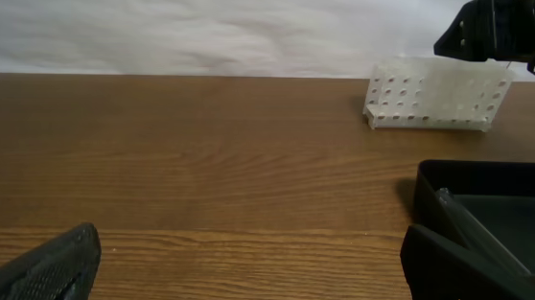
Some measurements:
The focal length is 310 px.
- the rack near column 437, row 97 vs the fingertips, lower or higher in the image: higher
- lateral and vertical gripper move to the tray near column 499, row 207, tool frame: right by 254 millimetres / down by 146 millimetres
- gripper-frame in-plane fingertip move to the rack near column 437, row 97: right by 249 millimetres / down by 83 millimetres
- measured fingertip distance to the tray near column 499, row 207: 356 millimetres
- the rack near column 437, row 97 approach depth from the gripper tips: 363 millimetres
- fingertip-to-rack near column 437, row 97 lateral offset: right by 249 millimetres
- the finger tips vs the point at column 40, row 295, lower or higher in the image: higher
